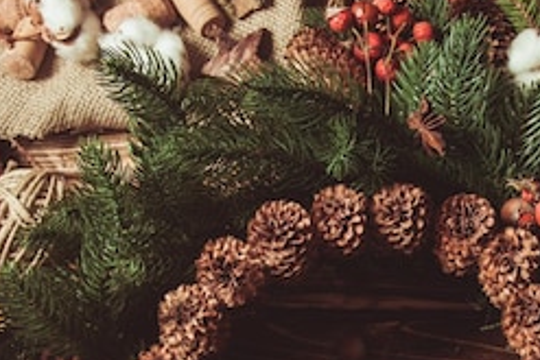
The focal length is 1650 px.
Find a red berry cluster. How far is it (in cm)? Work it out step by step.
Pixel: (379, 31)
Opposite edges: (335, 12), (412, 49)
Size in pixels = √((412 - 335)² + (49 - 12)²) = 85 px
True size ≈ 5.3 cm
Depth = focal length · true size / size in pixels = 1650 · 5.3 / 85 = 102.9 cm
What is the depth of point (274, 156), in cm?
93.0
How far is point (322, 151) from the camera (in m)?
0.931
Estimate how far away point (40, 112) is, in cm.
104.6
